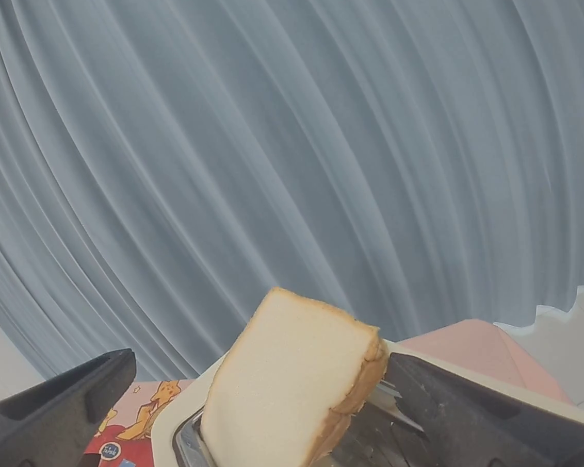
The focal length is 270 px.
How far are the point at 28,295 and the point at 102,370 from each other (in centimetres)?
227.7

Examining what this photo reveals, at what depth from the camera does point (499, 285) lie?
0.793 m

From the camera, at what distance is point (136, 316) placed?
3.493 ft

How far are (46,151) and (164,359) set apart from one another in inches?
43.89

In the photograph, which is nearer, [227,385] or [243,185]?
[227,385]

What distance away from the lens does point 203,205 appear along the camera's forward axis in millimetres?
799

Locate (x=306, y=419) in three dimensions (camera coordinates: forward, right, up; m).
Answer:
(0.079, 0.006, -0.061)

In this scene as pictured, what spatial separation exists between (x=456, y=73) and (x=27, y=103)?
58.22 inches

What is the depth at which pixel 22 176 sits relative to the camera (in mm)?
876

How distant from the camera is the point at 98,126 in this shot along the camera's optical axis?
762 millimetres

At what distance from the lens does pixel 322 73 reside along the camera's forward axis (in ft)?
1.897

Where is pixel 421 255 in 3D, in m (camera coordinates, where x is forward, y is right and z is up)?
(0.768, 0.387, -0.068)

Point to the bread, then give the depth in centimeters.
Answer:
(289, 406), 8.5 centimeters

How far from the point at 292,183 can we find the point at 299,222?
0.114m

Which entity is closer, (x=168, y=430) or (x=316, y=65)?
(x=168, y=430)

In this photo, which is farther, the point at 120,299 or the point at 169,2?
the point at 120,299

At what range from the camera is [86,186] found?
85.5cm

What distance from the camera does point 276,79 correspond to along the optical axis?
609 millimetres
